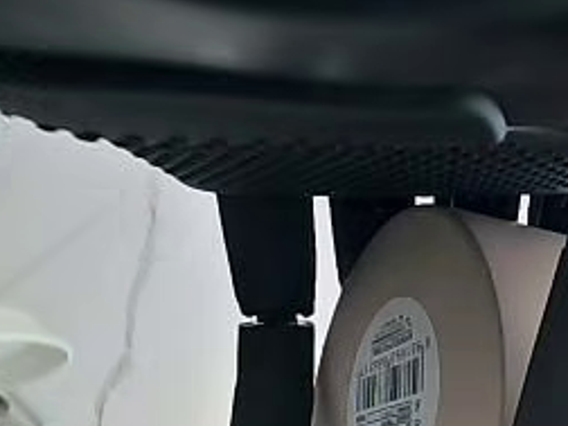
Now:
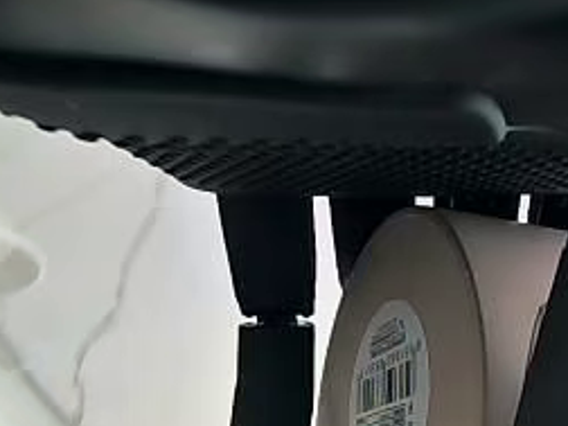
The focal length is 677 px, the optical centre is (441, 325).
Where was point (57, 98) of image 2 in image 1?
on the gripper
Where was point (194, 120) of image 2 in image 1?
on the gripper
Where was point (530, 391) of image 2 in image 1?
on the gripper
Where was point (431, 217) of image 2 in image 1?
on the gripper
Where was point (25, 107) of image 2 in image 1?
on the gripper
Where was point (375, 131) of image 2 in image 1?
on the gripper
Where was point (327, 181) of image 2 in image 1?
on the gripper
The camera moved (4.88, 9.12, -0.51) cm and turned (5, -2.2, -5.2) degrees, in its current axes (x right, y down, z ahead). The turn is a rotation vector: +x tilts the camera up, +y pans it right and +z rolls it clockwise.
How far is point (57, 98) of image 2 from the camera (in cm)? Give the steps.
In image 1: it moves with the camera, so can't triangulate
Depth ≈ 6.1 cm
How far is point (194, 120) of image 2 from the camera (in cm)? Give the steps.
In image 1: it moves with the camera, so can't triangulate
Depth ≈ 6.3 cm
